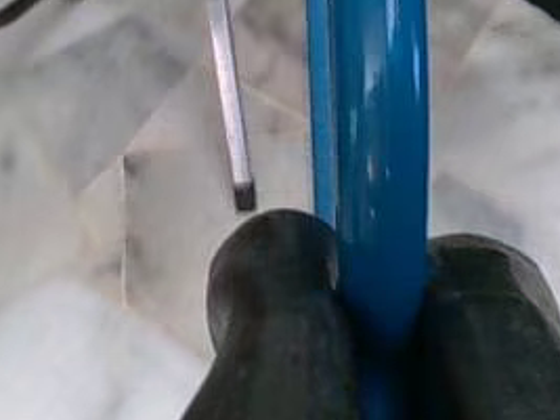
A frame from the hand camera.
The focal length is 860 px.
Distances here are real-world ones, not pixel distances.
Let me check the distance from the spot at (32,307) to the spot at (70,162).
Approximately 18.9 centimeters.
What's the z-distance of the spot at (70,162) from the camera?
Approximately 101.3 centimeters.
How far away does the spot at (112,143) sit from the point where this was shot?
Approximately 102.3 centimeters.
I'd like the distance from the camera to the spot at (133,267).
Approximately 92.7 centimeters.
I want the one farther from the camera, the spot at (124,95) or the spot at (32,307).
The spot at (124,95).
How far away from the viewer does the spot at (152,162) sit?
Approximately 100.0 centimeters.
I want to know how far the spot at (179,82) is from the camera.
Approximately 106.4 centimeters.
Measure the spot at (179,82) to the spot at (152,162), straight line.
Approximately 12.4 centimeters.
